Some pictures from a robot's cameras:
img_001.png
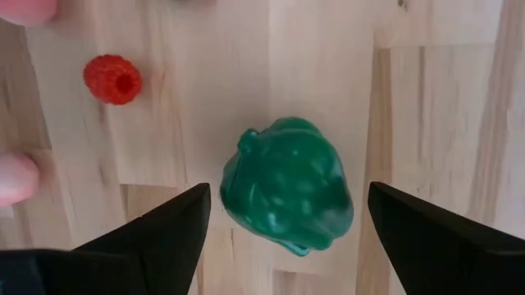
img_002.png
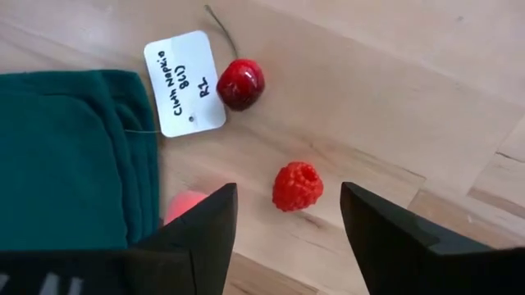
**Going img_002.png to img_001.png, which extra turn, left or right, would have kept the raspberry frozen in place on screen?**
left

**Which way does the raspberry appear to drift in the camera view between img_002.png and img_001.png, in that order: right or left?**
left

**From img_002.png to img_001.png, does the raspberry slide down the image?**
no

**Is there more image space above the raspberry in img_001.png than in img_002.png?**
no

